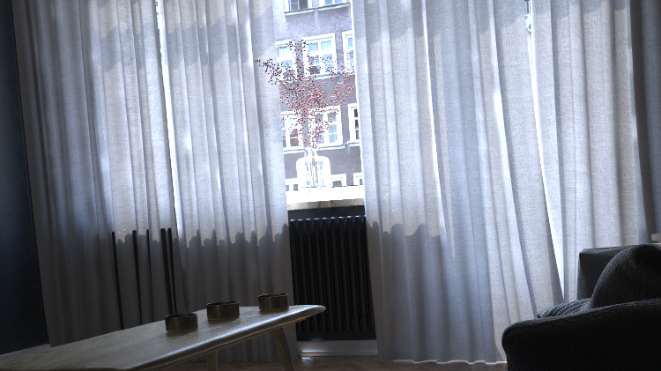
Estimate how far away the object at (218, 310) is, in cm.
173.0
